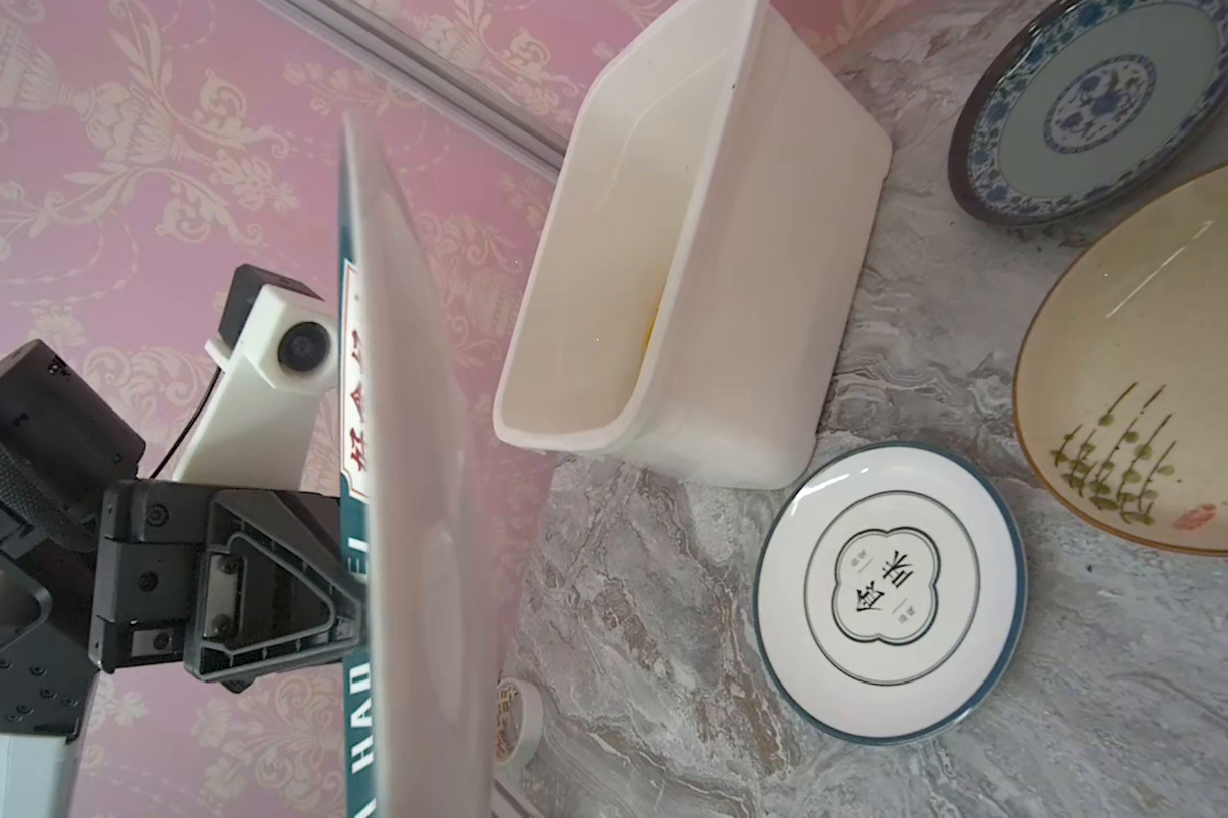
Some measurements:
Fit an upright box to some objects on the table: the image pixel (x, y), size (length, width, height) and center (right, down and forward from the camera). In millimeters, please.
small white plate: [892, 583], [173, 163, 15], [169, 115, 452] mm

